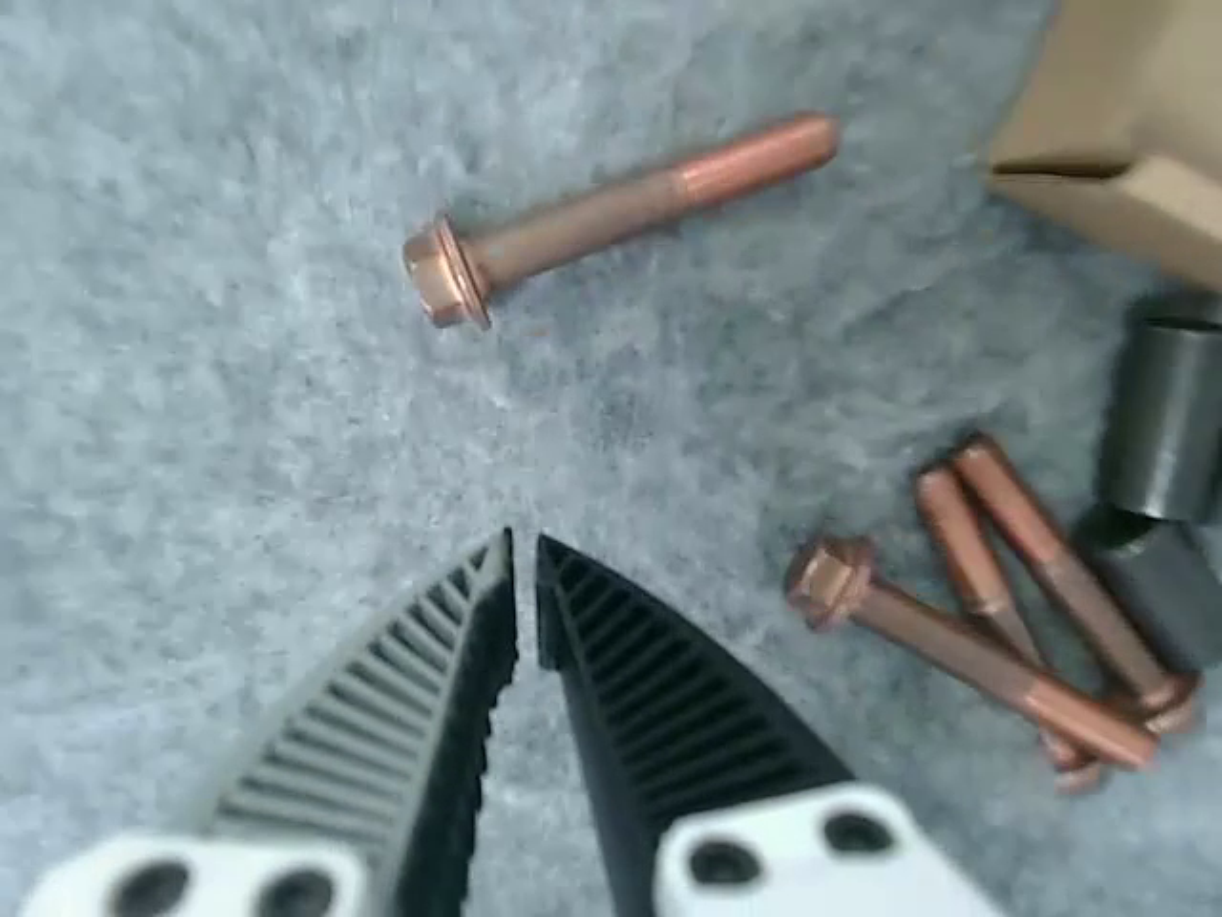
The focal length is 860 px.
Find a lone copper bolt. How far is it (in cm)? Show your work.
Location: (611, 201)
Opposite edges: (420, 292), (769, 124)
Size in the image = sqrt((769 - 420)**2 + (292 - 124)**2) = 387 px
Physical size ~ 6.3 cm
Depth = focal length * physical size / size in the image = 860 * 6.3 / 387 = 14.0 cm
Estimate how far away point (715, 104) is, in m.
0.15
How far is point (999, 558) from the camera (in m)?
0.16
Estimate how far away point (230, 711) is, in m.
0.17
